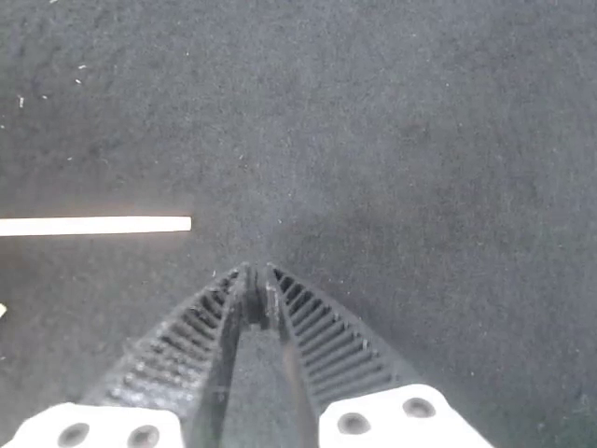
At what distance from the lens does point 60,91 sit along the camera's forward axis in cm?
15.8

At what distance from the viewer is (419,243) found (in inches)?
5.87

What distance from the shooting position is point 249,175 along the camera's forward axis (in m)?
0.153

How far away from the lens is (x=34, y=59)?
160 millimetres

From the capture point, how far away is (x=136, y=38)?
0.160 m

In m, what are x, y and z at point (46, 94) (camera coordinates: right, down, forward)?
(-0.092, -0.046, 0.158)

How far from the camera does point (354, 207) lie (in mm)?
151

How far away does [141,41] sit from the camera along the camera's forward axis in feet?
0.524

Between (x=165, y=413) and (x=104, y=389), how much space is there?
0.052 ft

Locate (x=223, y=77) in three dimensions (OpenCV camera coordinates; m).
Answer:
(-0.026, -0.052, 0.157)

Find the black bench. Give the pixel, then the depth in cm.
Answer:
(420, 141), 15.3 cm

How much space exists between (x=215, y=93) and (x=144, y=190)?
0.044 m

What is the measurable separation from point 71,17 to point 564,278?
0.204 m

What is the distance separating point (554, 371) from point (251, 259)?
11.0cm

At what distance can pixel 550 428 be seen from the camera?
14.2 cm
